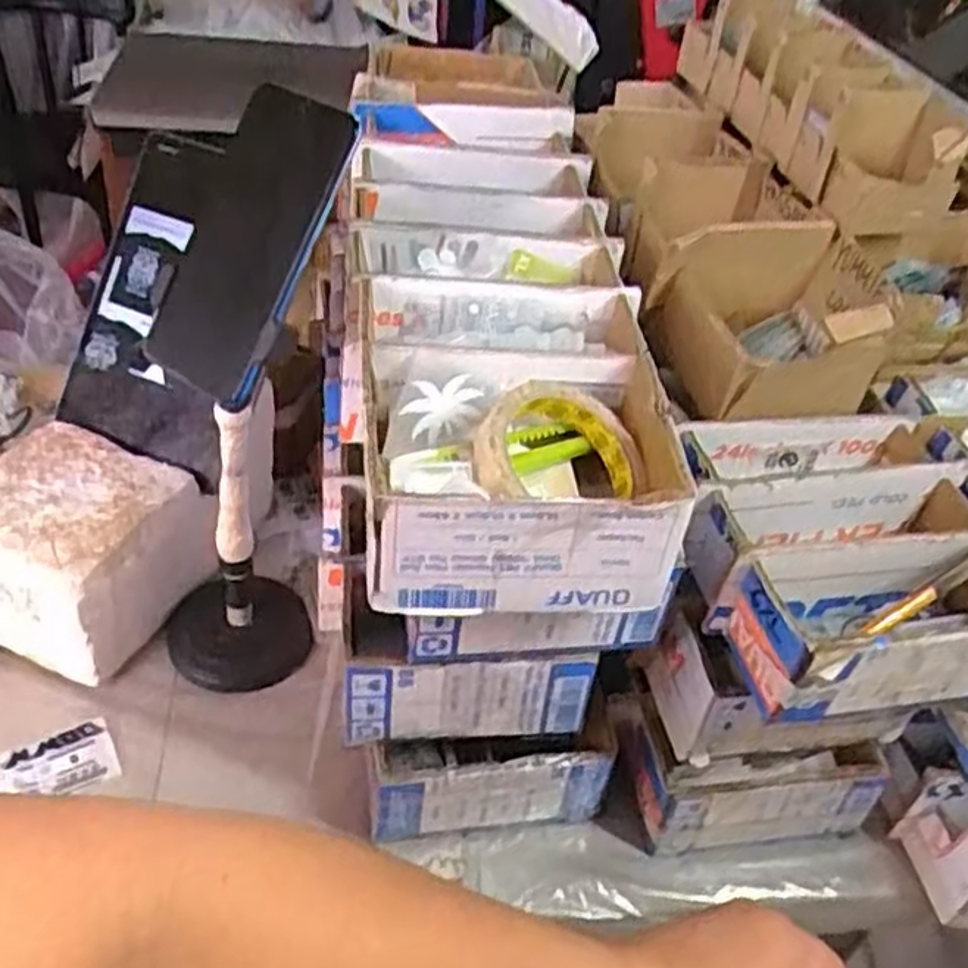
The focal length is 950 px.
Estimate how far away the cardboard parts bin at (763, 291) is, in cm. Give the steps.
Edge pixels: (643, 319), (893, 319)
Real size ≈ 16.4 cm
Apparent size = 893 - 643 = 250 px
Distance = focal length × real size / apparent size = 950 × 16.4 / 250 = 62.3 cm
